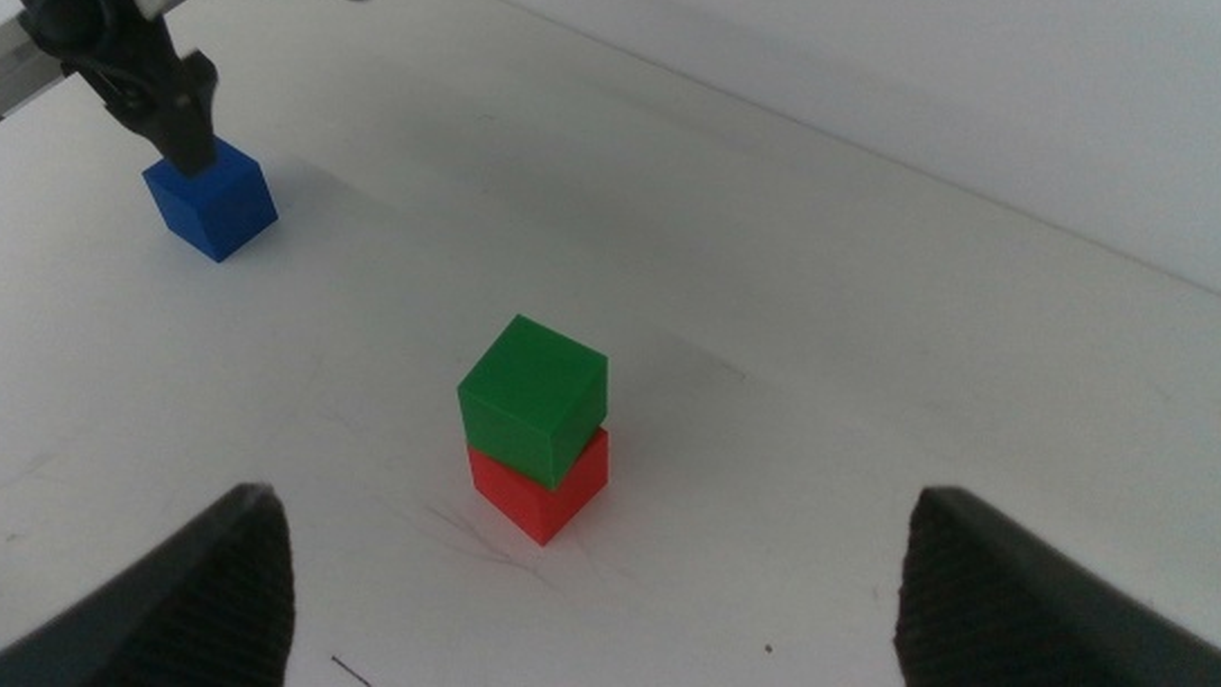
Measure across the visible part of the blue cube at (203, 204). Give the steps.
Physical span ~ 6.5 cm
Edge pixels: (167, 221), (261, 178)
Span in pixels = sqrt((261 - 167)**2 + (221 - 178)**2) = 103 px
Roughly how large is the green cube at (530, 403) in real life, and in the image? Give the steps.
Physical span ~ 6.9 cm
Edge pixels: (499, 461), (566, 337)
Span in pixels = sqrt((566 - 499)**2 + (461 - 337)**2) = 141 px
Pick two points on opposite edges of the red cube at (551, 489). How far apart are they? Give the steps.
Physical span ~ 6.1 cm
Edge pixels: (486, 497), (605, 483)
Span in pixels = sqrt((605 - 486)**2 + (497 - 483)**2) = 120 px
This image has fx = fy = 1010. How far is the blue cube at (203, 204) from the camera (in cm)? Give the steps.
Depth = focal length * physical span / span in pixels = 1010 * 6.5 / 103 = 63.7 cm
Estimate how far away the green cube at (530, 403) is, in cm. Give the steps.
Depth = focal length * physical span / span in pixels = 1010 * 6.9 / 141 = 49.4 cm
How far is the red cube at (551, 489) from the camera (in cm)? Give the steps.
Depth = focal length * physical span / span in pixels = 1010 * 6.1 / 120 = 51.3 cm
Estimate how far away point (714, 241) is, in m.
0.641
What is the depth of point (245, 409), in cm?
56.8
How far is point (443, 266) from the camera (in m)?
0.633
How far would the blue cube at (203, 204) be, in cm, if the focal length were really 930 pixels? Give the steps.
Depth = focal length * physical span / span in pixels = 930 * 6.5 / 103 = 58.7 cm
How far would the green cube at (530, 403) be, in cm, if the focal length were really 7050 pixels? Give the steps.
Depth = focal length * physical span / span in pixels = 7050 * 6.9 / 141 = 345.0 cm
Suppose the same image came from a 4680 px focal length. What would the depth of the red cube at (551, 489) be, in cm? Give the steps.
Depth = focal length * physical span / span in pixels = 4680 * 6.1 / 120 = 237.9 cm
